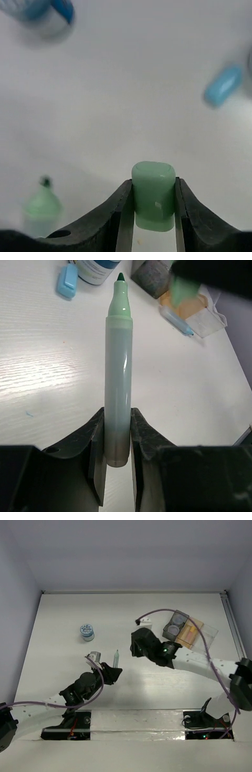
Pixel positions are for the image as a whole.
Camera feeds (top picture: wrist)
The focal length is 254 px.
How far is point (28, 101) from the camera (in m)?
0.337
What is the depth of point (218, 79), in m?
0.268
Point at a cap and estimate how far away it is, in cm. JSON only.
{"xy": [153, 206], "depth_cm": 13.6}
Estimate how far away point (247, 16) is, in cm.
28.0
